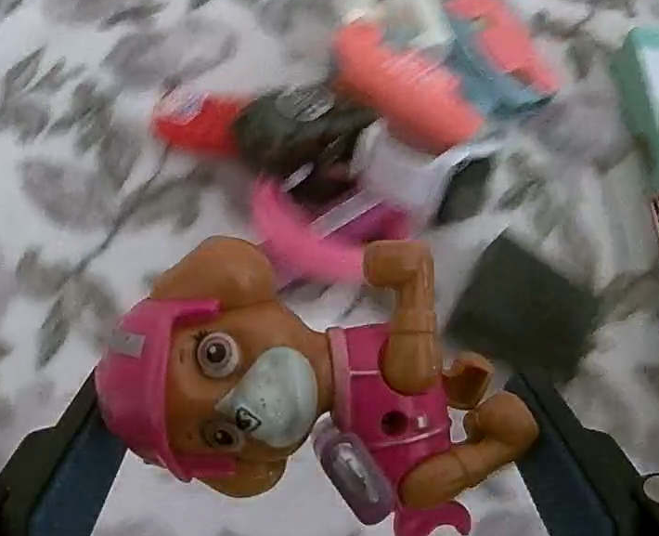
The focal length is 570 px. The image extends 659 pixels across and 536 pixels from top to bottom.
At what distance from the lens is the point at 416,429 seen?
9.7 cm

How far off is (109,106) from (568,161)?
22.7cm

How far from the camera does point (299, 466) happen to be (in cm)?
20.4

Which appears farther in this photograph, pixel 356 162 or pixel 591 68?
pixel 591 68

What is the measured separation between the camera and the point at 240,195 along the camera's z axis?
9.57 inches

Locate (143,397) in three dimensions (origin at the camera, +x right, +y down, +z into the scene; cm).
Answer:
(-3.0, 2.1, 8.6)

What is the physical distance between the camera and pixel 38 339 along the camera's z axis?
0.215 meters

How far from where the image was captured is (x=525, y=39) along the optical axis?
0.262 metres

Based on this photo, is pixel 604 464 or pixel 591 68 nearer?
pixel 604 464

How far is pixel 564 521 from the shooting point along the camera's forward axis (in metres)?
0.085

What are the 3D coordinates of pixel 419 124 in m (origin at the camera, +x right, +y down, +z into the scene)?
(0.036, -0.056, 0.218)

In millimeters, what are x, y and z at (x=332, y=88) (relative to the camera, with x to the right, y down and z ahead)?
(2, -73, 226)

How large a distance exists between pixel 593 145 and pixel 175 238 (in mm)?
207

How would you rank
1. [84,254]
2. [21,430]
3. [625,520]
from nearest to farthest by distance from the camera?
1. [625,520]
2. [21,430]
3. [84,254]

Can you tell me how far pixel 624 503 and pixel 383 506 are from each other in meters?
0.040

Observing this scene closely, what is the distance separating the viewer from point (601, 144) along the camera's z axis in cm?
26.3

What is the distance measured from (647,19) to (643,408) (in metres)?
0.246

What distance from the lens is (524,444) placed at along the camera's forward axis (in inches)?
3.90

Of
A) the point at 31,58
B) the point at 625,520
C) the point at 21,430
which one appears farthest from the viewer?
the point at 31,58

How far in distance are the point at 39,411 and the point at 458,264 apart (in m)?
0.183

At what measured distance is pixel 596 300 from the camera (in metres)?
0.207

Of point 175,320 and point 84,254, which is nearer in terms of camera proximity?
point 175,320

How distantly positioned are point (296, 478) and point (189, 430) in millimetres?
126
